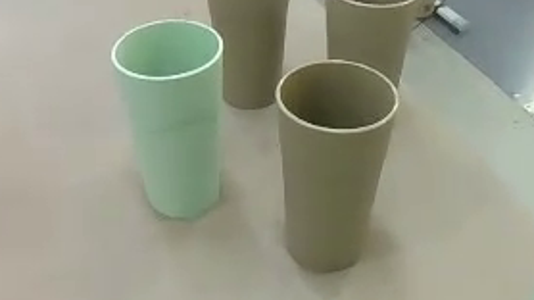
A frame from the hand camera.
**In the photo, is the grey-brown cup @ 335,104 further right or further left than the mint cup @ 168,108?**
right

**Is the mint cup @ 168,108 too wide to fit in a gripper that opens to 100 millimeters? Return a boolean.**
false

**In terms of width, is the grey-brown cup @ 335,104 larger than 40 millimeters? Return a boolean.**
true

